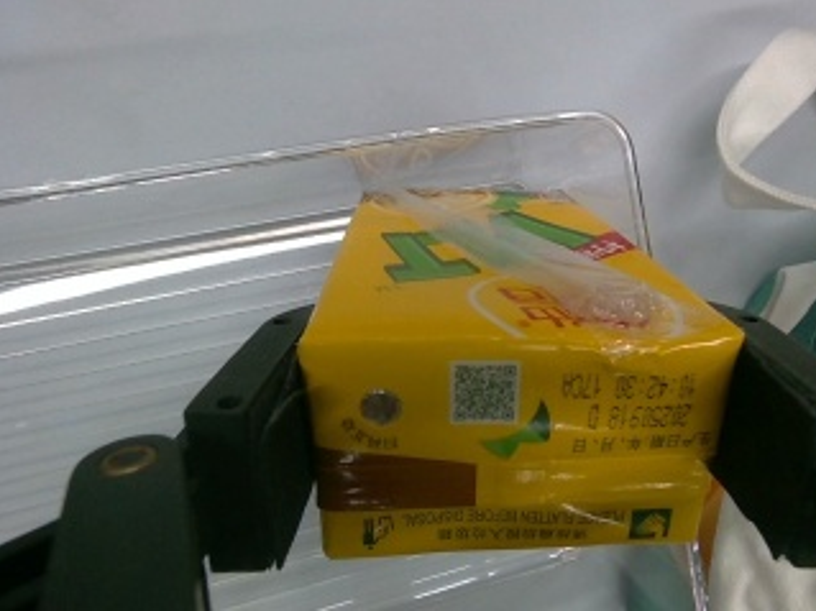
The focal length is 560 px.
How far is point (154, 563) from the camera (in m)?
0.051
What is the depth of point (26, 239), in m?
0.177
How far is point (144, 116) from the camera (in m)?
0.184
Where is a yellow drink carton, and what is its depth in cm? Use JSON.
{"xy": [507, 410], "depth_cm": 7.7}
